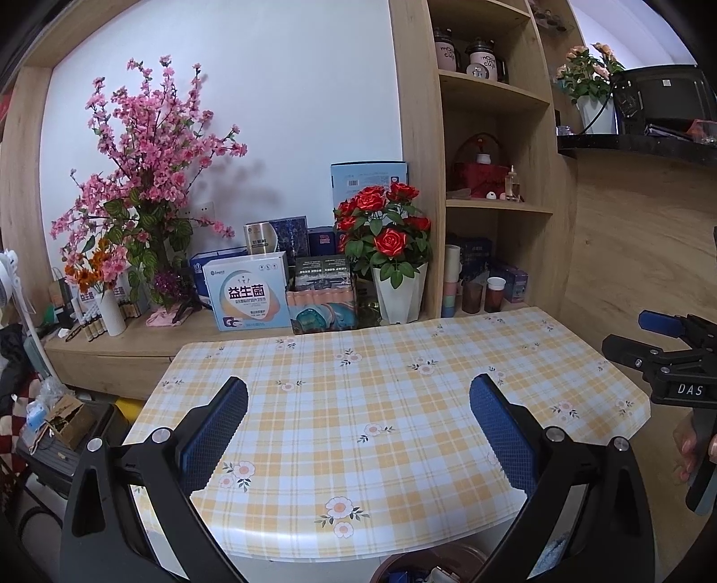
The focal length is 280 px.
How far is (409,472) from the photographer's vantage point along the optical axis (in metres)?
0.368

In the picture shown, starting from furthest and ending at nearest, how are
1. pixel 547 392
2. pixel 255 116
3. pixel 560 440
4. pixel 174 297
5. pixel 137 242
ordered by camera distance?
pixel 174 297 > pixel 255 116 > pixel 137 242 > pixel 547 392 > pixel 560 440

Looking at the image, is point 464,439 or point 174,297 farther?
point 174,297

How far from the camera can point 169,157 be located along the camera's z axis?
651mm

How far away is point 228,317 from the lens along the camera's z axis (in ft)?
2.806

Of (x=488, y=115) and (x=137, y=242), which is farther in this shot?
(x=488, y=115)

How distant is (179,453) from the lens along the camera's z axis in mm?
60

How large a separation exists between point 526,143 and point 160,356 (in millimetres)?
1500

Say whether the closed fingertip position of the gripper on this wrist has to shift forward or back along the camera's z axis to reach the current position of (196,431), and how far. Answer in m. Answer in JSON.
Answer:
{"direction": "back", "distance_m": 0.060}

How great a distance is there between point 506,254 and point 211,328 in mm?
1197

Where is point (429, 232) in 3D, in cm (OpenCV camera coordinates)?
(21.3, -19.1, 77.6)

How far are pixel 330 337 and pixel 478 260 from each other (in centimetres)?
69.6

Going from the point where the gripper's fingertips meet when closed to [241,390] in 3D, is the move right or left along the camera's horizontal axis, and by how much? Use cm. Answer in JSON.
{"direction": "left", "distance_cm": 4.7}

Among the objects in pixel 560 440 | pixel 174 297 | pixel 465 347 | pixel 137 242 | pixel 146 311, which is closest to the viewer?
pixel 560 440

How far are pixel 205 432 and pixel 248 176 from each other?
1082mm

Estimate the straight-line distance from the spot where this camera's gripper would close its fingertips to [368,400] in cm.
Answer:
43.8

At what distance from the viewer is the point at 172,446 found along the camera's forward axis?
0.201 feet

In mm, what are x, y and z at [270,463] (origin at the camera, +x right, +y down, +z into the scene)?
(-145, 278, 390)

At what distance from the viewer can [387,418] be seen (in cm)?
48.3

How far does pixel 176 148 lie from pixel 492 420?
1009 millimetres

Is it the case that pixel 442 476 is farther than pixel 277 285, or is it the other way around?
pixel 277 285

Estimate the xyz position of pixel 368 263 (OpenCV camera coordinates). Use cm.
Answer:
(3.4, -9.8, 78.4)

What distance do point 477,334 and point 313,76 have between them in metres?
1.088

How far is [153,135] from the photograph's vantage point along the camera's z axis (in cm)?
63.7

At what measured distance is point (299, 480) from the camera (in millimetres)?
363

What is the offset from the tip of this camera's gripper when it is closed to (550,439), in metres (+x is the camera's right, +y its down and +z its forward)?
(0.061, 0.009, -0.069)

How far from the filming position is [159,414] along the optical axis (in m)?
0.465
